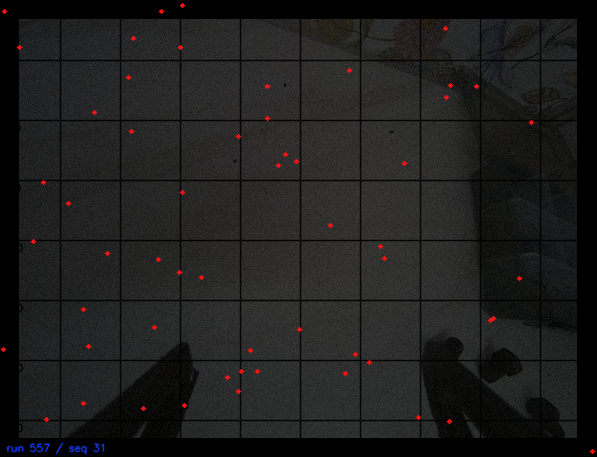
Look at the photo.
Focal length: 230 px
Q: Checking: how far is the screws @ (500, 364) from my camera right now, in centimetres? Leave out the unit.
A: 24.3
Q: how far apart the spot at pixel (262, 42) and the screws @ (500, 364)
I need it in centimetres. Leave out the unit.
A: 41.8
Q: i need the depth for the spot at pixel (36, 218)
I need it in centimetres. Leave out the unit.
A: 15.6
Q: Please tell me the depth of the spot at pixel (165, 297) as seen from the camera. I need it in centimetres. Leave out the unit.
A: 17.0
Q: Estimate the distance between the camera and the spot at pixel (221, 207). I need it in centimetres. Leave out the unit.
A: 19.9
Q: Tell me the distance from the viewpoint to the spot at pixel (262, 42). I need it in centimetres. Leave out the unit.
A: 26.0
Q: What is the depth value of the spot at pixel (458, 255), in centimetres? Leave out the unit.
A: 28.6
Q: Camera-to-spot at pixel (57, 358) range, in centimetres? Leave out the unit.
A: 14.4
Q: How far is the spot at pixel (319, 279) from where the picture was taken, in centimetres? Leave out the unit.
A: 21.3
